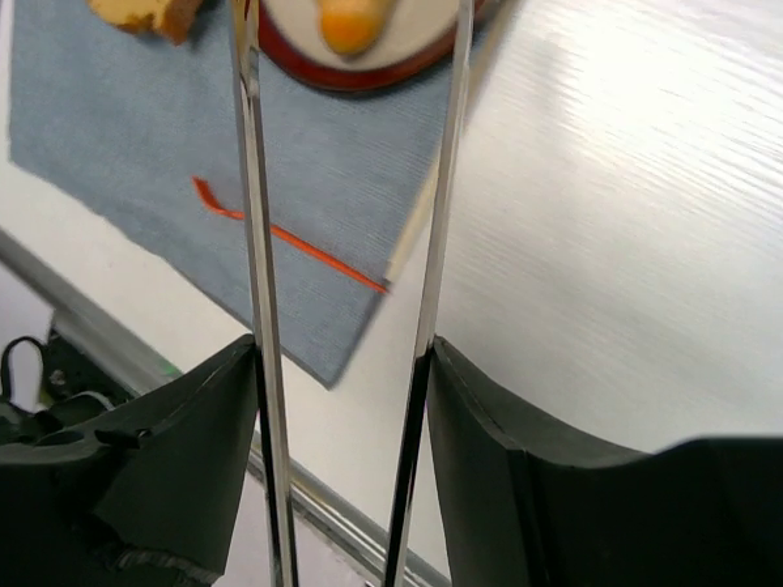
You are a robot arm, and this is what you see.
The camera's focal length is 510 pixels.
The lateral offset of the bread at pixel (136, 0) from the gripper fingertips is 0.15 m to the left.
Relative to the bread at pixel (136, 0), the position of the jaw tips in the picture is lower.
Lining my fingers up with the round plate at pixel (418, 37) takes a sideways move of 0.04 m to the right.
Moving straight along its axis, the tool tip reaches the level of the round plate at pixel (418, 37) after 0.23 m.
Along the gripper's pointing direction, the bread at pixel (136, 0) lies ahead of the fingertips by 0.28 m.
